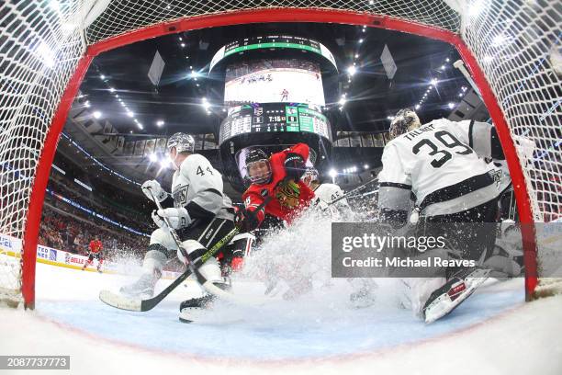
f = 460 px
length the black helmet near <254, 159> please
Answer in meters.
0.25 m.
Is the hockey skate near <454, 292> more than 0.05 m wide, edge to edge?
Yes.
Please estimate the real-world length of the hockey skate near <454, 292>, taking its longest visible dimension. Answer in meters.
0.32 m.
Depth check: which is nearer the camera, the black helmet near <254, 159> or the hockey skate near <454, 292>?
The hockey skate.
